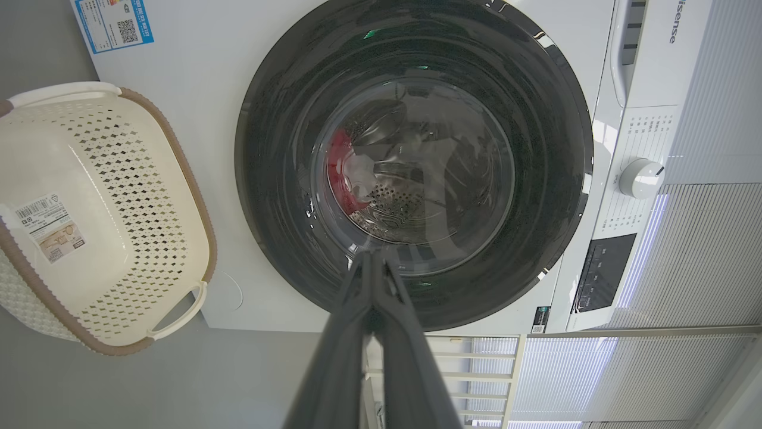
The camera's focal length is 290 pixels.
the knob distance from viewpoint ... 0.35 m
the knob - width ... 0.05 m
